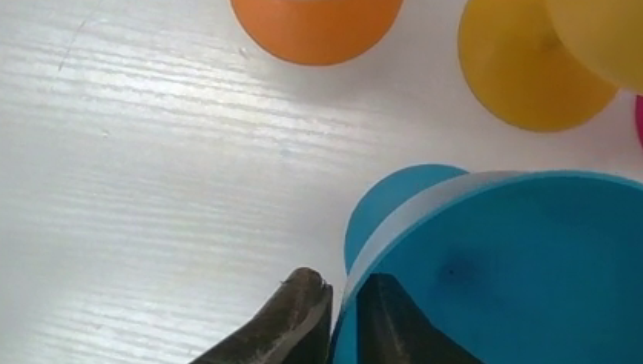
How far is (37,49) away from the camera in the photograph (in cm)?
28.5

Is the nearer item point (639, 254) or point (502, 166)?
point (639, 254)

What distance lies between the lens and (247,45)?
11.21 inches

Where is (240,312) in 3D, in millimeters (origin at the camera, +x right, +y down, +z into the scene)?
(-35, 57, 287)

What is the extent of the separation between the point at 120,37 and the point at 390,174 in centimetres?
12.8

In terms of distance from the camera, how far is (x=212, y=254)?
0.940 feet

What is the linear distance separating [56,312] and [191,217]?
0.235ft

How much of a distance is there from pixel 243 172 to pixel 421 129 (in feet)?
0.258

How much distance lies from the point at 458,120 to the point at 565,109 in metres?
0.046

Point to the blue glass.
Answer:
(567, 304)

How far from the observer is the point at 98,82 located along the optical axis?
28.5cm

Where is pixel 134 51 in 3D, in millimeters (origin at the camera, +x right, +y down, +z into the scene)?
(-79, -55, 285)

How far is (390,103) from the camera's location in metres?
0.285

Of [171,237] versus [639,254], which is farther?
[171,237]

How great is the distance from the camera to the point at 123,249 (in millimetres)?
287

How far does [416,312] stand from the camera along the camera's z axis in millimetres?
114

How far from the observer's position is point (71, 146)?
286 mm
